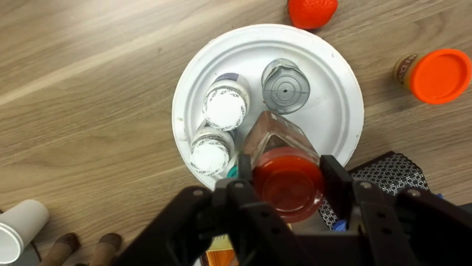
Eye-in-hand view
(1) Pick the white plate at x=240, y=53 as your reference: is the orange lid at x=440, y=79 to the left or to the right in the frame?
A. right
B. left
Solution: A. right
(2) Which side is the silver-topped can at x=285, y=84 on compared to the orange lid at x=440, y=79 in the image, right or left?
A. left
B. right
Solution: A. left
(3) Is the gripper opening of 3 in too narrow to fit around the silver-topped can at x=285, y=84?
A. No
B. Yes
Solution: A. No
